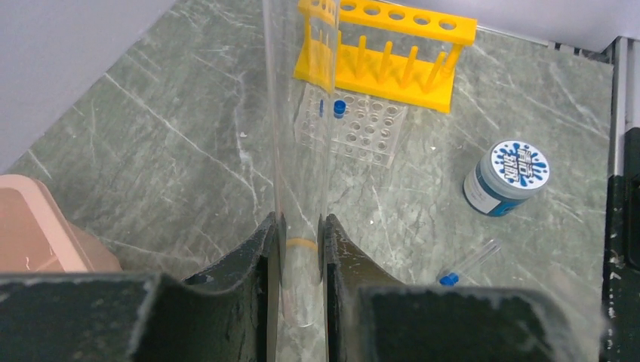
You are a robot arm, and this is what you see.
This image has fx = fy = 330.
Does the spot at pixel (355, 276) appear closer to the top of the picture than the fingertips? no
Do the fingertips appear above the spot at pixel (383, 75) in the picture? no
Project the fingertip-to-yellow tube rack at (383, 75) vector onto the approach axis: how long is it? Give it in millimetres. 321 millimeters
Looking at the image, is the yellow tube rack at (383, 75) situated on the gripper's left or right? right
